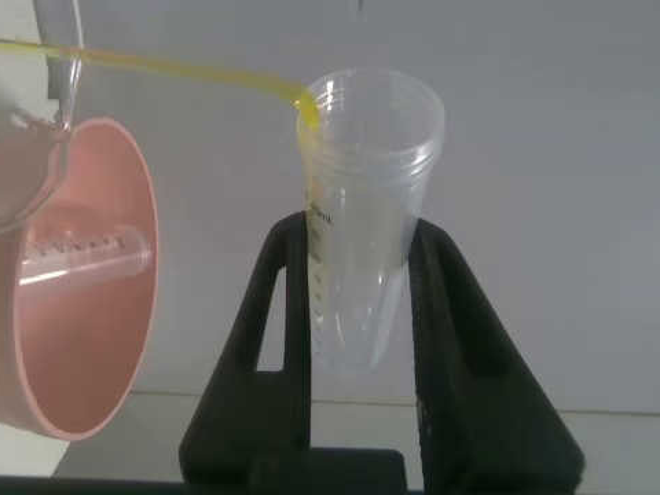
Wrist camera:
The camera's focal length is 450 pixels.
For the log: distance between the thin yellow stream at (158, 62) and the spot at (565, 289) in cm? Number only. 35.2
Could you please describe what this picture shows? A black gripper holds a clear graduated cup over a grey surface while a thin yellow strand reaches its rim, with a pink container holding another clear graduated item and part of a clear glass-like vessel at the left.
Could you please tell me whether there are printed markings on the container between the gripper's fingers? Yes, there are.
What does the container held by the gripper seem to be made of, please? Clear plastic.
